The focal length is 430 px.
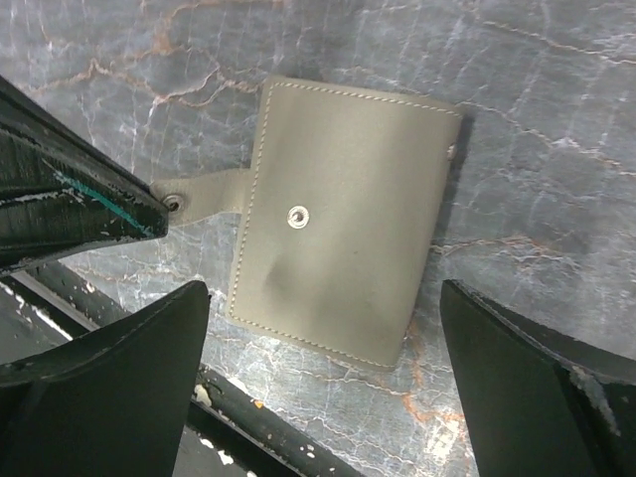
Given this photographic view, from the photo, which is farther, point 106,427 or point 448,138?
point 448,138

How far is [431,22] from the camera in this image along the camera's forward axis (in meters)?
0.167

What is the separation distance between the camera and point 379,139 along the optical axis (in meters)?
0.164

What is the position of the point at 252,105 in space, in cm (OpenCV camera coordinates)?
(-3.0, -6.1, 19.8)

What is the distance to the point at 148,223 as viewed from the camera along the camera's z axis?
0.160 meters

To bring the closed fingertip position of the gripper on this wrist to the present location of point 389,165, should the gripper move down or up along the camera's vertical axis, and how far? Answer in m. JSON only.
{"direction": "up", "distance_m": 0.046}

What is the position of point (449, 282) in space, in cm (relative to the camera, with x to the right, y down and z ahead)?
(4.6, 1.5, 14.8)

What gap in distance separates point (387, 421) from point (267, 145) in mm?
128

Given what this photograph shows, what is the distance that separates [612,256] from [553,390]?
0.100m

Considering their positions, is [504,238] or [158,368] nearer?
[158,368]

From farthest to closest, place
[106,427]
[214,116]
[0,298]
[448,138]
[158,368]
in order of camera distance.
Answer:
[0,298] > [214,116] > [448,138] > [158,368] > [106,427]

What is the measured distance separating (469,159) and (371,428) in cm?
12.2

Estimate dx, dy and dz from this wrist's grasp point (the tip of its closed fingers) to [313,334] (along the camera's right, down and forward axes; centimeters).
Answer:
(-0.4, 2.3, 3.3)

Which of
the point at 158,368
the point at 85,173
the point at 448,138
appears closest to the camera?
the point at 158,368

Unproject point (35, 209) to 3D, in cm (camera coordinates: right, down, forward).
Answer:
(-9.0, -0.9, 13.8)

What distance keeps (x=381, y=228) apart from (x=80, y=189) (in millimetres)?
106

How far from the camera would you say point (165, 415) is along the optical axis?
4.35 inches

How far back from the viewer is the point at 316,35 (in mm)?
184

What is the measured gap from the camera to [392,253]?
0.547 ft

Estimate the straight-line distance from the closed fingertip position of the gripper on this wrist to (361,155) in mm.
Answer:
55

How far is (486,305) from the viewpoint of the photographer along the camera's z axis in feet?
0.369

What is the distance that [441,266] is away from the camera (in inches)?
6.76

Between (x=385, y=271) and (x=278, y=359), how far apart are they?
0.071 meters

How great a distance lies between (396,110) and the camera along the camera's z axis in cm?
16.3

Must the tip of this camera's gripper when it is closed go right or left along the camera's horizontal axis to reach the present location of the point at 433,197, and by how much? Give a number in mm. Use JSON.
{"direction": "right", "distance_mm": 42}

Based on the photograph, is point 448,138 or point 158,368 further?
point 448,138

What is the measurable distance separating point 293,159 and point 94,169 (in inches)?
2.84
